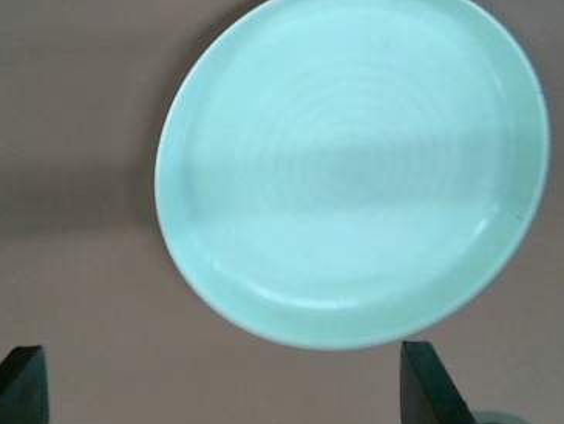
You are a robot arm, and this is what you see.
The TCP must translate sideways to align with the plate at column 354, row 149, by 53 mm right.
Looking down the gripper's axis, the fingertips are behind the plate at column 354, row 149 by 128 mm.
